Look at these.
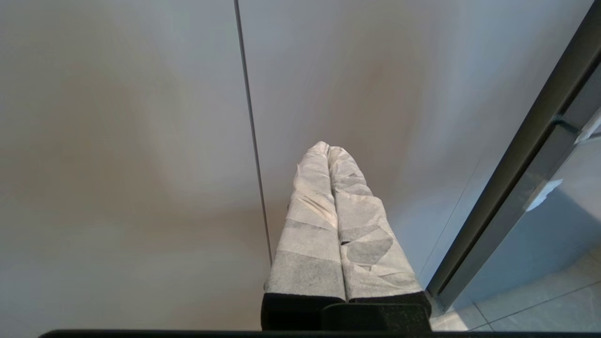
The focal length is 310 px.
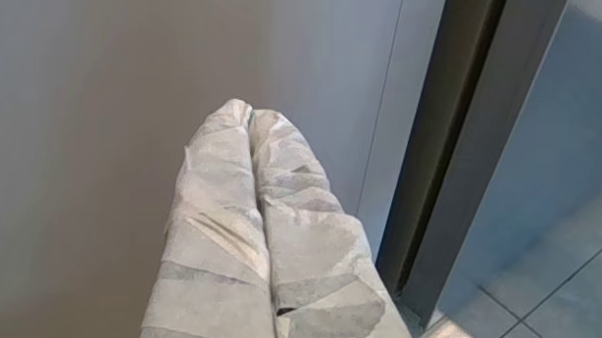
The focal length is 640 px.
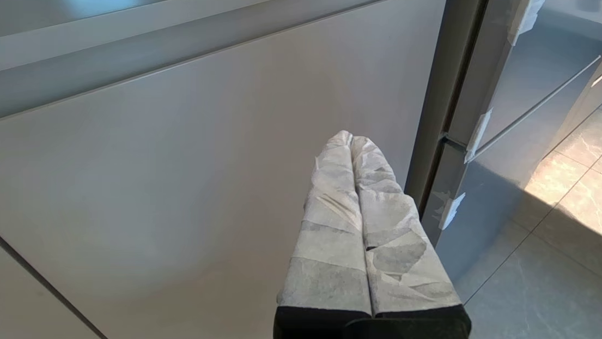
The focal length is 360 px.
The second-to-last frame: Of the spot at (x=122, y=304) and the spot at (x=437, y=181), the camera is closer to the spot at (x=122, y=304).
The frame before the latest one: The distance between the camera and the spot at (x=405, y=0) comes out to 0.550 metres.
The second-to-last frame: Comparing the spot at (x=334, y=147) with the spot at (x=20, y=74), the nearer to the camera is the spot at (x=20, y=74).
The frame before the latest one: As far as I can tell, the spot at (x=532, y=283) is 1.051 metres from the camera.
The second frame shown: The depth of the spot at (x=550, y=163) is 0.833 metres.
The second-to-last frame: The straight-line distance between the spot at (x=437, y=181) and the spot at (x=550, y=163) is 0.145 metres.
